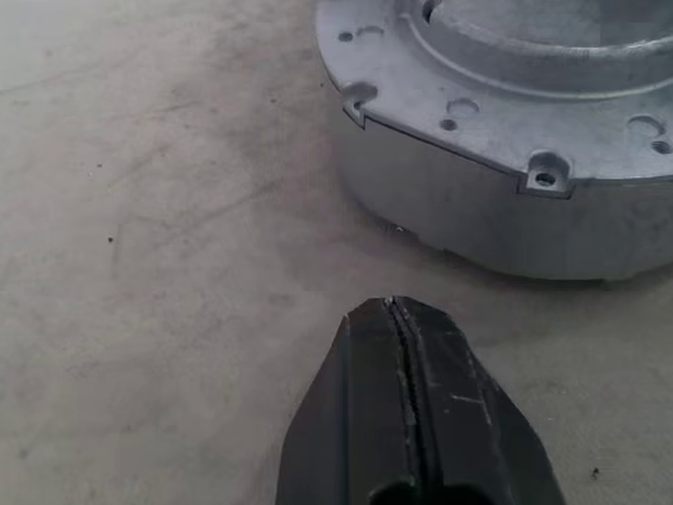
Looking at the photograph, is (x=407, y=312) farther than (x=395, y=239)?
No

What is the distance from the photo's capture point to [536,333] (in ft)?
0.321

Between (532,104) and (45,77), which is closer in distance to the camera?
(532,104)

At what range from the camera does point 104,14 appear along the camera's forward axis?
18.5 cm

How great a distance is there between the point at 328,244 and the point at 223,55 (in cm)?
8.1

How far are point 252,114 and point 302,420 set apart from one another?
3.66 inches

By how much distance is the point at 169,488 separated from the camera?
85mm

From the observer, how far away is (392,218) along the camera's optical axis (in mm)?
111

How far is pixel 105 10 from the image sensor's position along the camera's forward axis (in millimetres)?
187

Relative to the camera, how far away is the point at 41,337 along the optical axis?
10.6cm

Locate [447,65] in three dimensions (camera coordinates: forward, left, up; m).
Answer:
(0.101, -0.020, 0.034)

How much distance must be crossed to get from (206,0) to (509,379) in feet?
0.523

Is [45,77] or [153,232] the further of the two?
[45,77]

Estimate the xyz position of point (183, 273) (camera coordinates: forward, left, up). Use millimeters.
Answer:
(112, 31, -4)

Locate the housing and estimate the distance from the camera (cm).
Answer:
(556, 116), 9.1 cm

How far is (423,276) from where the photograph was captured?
4.25 inches

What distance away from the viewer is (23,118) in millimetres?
151

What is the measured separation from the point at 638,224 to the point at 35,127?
146mm
